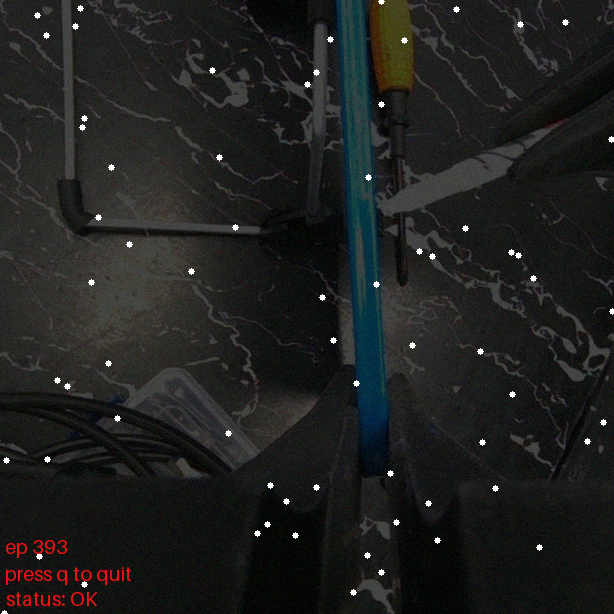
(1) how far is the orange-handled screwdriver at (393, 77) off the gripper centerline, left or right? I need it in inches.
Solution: right: 0.3 in
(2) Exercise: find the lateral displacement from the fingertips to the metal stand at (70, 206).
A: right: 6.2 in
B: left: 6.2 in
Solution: B
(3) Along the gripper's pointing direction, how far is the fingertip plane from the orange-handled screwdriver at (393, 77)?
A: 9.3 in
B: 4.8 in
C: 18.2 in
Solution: A
